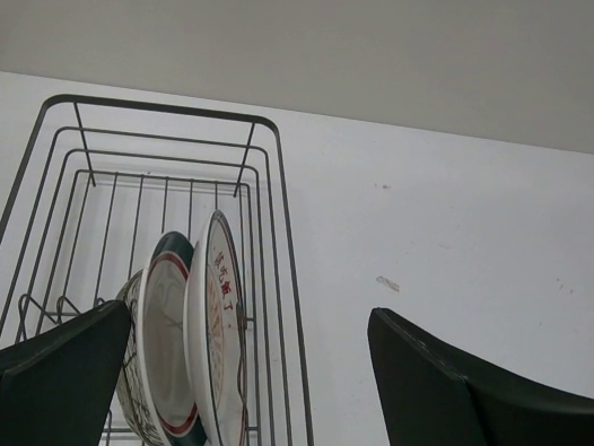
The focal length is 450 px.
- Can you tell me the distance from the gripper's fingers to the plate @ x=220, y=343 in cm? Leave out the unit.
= 24.6
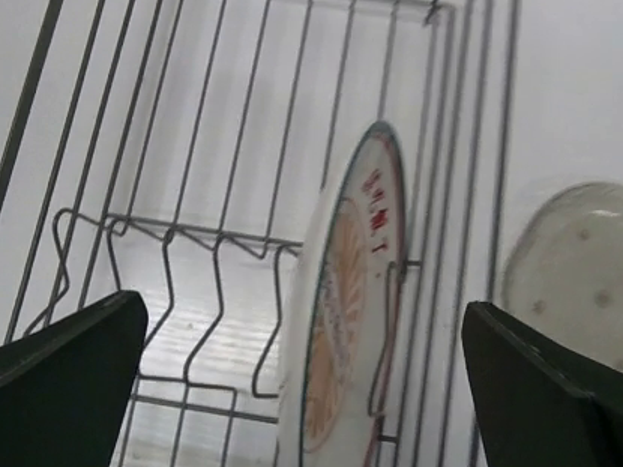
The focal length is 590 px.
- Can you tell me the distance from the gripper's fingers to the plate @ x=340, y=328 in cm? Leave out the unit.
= 14.8
